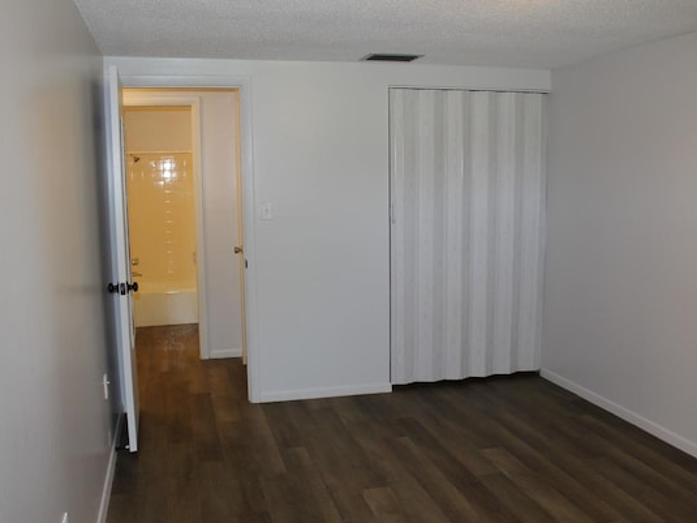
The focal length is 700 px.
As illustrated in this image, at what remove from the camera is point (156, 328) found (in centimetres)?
710

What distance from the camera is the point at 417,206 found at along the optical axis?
475 centimetres

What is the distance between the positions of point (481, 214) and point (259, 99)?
5.62 ft

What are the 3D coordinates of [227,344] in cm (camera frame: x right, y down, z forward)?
(-102, 70, 585)

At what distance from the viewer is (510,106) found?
4.84 metres

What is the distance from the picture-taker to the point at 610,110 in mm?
4251

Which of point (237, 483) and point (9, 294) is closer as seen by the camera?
point (9, 294)

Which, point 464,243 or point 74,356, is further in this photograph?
point 464,243

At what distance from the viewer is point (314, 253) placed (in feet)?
15.0

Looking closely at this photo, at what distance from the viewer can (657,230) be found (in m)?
3.90

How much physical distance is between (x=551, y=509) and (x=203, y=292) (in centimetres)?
348

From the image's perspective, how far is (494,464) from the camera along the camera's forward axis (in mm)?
3581

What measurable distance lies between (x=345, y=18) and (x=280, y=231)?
63.8 inches

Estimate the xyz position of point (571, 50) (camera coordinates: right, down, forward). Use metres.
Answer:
(1.30, -1.23, 4.07)

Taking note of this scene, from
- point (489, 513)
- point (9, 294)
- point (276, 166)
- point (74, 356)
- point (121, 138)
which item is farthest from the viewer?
point (276, 166)

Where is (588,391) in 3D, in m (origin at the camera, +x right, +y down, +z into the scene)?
(1.58, 0.86, 4.58)

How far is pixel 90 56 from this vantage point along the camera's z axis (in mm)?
3500

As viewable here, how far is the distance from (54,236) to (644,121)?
3.22 metres

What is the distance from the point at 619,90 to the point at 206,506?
326 cm

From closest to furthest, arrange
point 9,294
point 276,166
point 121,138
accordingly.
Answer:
point 9,294 → point 121,138 → point 276,166

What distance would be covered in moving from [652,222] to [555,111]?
4.06 feet

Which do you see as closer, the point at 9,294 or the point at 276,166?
the point at 9,294

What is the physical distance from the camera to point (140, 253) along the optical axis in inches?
309
